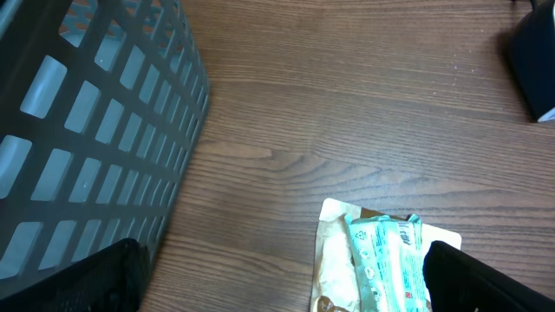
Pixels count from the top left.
Q1. Would a gripper starting at the left edge of the image have less or more risk of hitting the barcode at x=403, y=225 than one at the right edge?
A1. less

Q2. To push the barcode at x=403, y=225 off the nearer of the photo's left and right edges, which side of it do I poke, right or left?
A2. left

Q3. Reading the camera's view from left to right, is the gripper reached before the green packet at x=386, y=238?
A3. yes

